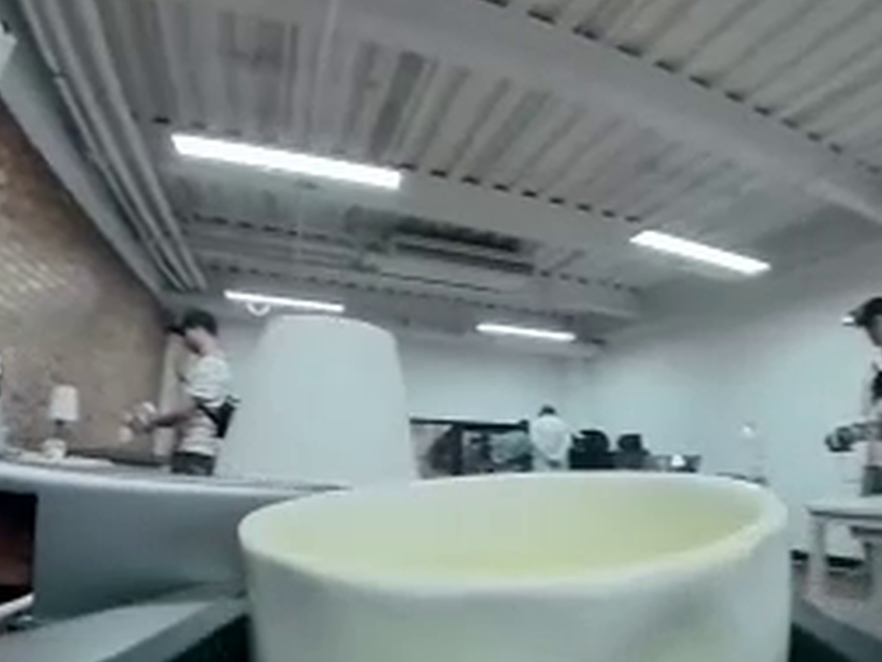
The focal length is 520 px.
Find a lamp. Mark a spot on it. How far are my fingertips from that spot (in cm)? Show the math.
Where the fingertips would meet: at (484, 572), depth ≈ 10.7 cm
Lamp: at (323, 387), depth ≈ 46.2 cm
Ahead = object depth − fingertip depth = 46.2 − 10.7 = 35.5 cm
Right of the fingertips ≈ -17.0 cm
Down from the fingertips ≈ 0.4 cm
Distance = √(ahead² + right² + down²) = √(35.5² + (-17.0)² + 0.4²) = 39.4 cm
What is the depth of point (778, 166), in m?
2.795
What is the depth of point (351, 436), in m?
0.454
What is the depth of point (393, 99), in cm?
278.9
